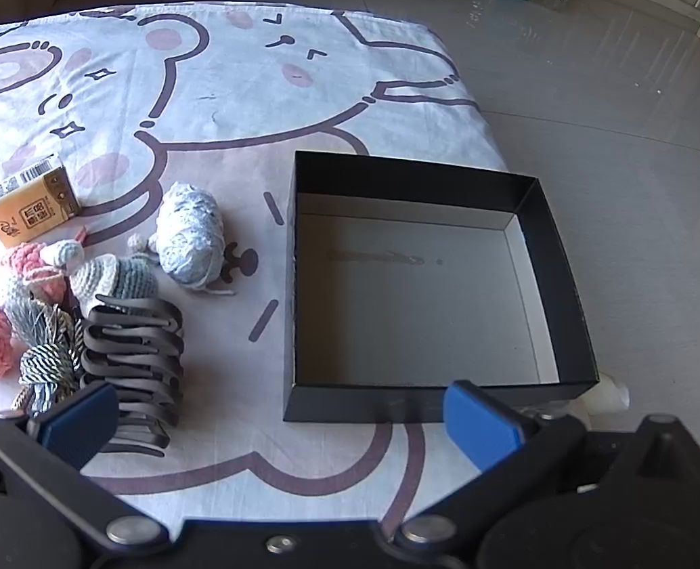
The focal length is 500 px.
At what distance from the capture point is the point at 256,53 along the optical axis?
52.3 cm

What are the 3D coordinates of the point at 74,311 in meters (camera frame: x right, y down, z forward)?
(-0.180, 0.020, 0.297)

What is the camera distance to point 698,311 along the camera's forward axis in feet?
2.205

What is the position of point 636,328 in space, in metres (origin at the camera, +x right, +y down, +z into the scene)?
(0.405, 0.065, 0.627)

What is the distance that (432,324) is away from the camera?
0.368 m

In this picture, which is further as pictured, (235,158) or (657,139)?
(657,139)

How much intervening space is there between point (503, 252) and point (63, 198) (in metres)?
0.364

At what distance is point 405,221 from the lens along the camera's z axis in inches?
16.27

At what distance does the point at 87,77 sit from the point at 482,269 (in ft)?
1.477

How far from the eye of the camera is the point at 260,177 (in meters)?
0.416

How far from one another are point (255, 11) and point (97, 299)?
18.20 inches

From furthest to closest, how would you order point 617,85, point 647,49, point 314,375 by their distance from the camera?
point 647,49
point 617,85
point 314,375

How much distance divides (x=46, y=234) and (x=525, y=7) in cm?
128.0

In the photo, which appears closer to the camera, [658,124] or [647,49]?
[658,124]

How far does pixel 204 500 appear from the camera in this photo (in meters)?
0.276

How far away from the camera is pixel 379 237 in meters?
0.401

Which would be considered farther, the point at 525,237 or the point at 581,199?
the point at 581,199

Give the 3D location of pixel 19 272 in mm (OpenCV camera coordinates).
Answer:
(-214, -6, 278)

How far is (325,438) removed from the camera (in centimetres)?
31.1

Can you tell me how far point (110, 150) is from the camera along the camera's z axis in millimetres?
408

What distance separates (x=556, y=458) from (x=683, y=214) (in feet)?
3.129

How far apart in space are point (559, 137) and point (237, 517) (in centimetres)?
81.5

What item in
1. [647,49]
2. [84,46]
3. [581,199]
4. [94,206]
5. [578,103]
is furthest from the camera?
[647,49]
